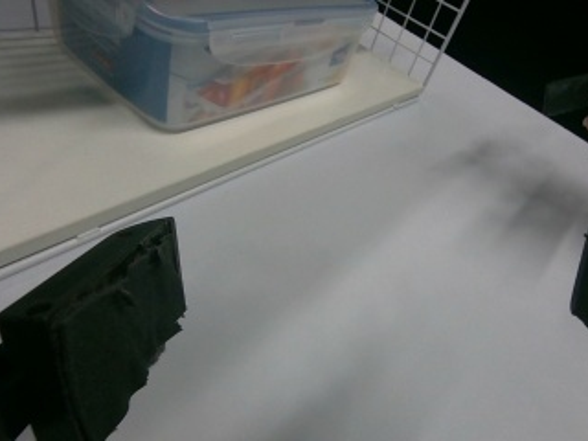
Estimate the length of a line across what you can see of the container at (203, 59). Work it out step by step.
True size ≈ 18.5 cm
Edge pixels: (85, 65), (348, 65)
Size in pixels = 348 - 85 = 263 px
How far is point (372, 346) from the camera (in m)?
0.19
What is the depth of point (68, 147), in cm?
19.4
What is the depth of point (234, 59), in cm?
22.0
